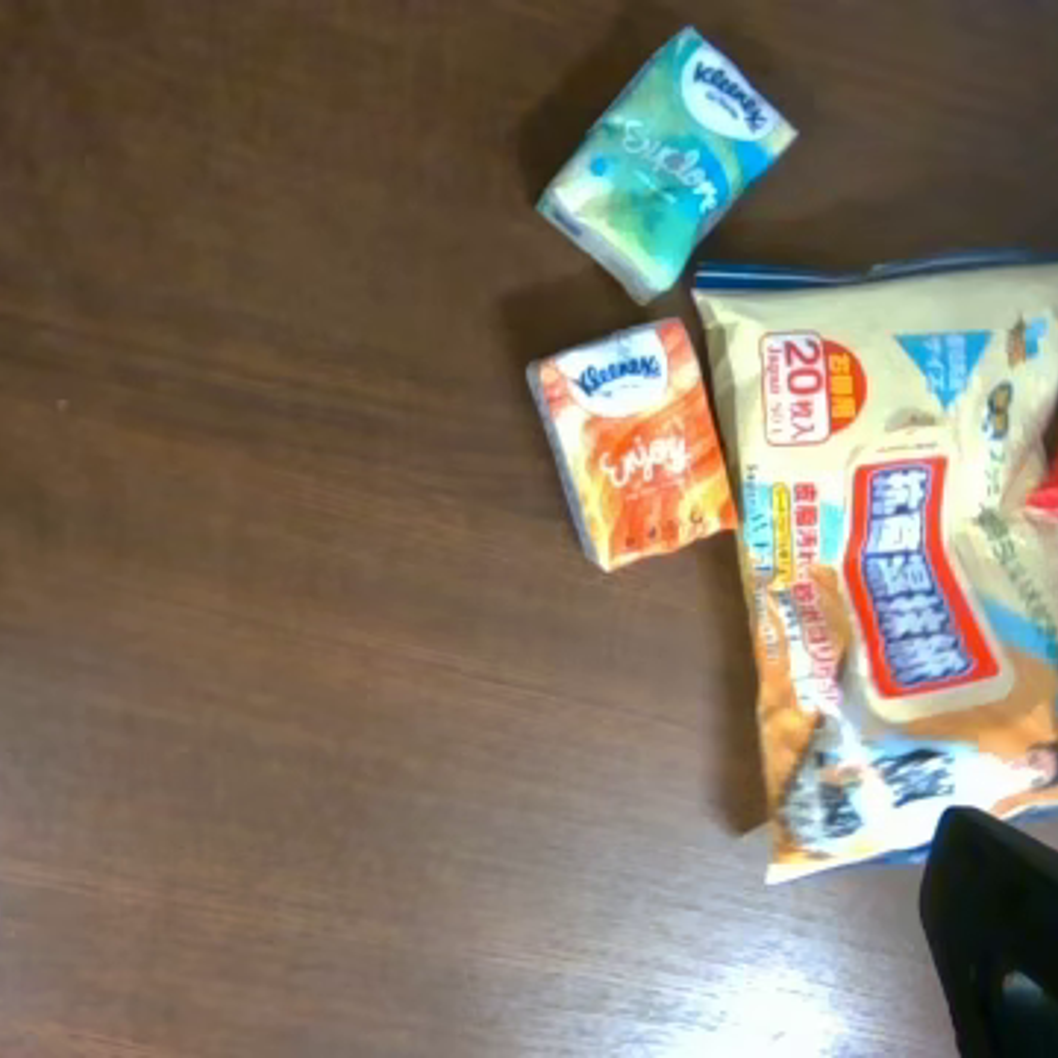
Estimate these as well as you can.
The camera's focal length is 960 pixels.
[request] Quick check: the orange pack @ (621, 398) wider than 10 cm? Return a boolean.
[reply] false
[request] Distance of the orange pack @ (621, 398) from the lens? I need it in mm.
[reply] around 311 mm
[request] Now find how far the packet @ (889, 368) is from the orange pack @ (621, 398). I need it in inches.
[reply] around 3.6 in
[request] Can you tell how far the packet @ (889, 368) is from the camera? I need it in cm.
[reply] around 31.9 cm
